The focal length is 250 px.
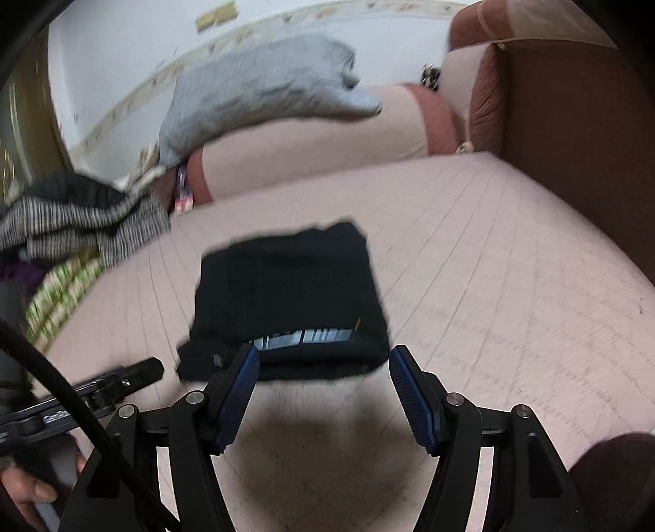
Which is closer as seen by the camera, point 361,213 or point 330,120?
point 361,213

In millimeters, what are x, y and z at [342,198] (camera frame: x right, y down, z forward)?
(35, -148, 432)

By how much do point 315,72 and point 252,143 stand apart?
0.841ft

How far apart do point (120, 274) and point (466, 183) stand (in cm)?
76.5

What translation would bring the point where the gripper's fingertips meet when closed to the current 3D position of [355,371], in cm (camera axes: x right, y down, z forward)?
(2.3, 3.0, 4.7)

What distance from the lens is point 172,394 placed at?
19.1 cm

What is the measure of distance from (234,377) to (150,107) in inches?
47.95

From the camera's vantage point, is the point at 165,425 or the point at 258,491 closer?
the point at 165,425

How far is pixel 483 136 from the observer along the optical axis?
1.663 ft

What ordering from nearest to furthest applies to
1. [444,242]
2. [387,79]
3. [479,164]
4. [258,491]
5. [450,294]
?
[258,491] < [450,294] < [444,242] < [479,164] < [387,79]

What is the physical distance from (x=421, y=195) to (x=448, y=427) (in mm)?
385

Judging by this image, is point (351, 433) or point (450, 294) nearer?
point (351, 433)

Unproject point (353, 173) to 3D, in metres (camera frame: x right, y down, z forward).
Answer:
(0.069, -0.245, 0.533)

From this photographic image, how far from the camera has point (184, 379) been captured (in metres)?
0.196

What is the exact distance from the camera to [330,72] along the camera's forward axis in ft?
1.528

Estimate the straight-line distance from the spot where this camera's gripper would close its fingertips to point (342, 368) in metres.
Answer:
0.052

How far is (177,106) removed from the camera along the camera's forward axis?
1.834 feet

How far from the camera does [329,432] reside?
0.148m

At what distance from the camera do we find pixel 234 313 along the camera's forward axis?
0.189 m

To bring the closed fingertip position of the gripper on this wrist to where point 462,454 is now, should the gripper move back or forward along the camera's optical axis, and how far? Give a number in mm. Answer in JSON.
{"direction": "back", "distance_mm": 82}

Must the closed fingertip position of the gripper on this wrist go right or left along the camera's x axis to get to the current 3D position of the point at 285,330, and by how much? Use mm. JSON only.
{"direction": "left", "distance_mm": 26}

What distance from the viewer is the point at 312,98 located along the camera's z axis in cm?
49.7

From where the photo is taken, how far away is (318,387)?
177mm

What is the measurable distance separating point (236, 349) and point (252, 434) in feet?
0.217

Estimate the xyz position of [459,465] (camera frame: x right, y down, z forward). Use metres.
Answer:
(0.034, 0.046, 0.043)

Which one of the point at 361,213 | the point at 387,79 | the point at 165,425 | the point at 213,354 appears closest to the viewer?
the point at 165,425

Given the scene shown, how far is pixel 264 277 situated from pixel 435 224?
23.1 centimetres
